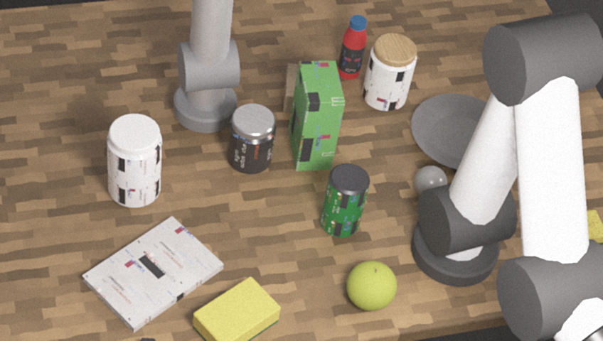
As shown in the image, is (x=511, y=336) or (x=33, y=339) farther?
(x=511, y=336)

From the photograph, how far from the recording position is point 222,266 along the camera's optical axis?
1764 millimetres

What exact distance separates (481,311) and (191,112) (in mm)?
603

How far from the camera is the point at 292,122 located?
1.93 metres

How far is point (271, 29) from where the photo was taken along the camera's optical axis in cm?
214.8

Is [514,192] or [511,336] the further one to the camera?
[511,336]

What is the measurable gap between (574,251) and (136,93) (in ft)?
2.99

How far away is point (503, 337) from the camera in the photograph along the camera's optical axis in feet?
8.70

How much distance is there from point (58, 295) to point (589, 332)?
803mm

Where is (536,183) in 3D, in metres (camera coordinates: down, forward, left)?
(0.017, 1.415, -0.300)

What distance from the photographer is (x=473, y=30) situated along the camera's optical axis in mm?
2214

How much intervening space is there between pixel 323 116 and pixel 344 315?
32.9 cm

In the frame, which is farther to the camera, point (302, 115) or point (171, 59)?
point (171, 59)

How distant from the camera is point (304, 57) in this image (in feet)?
6.91

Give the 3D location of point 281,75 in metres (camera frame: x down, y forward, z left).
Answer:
(-0.177, 2.069, 0.038)

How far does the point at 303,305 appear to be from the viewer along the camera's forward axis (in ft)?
5.72

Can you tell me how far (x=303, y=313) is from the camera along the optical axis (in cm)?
173.4
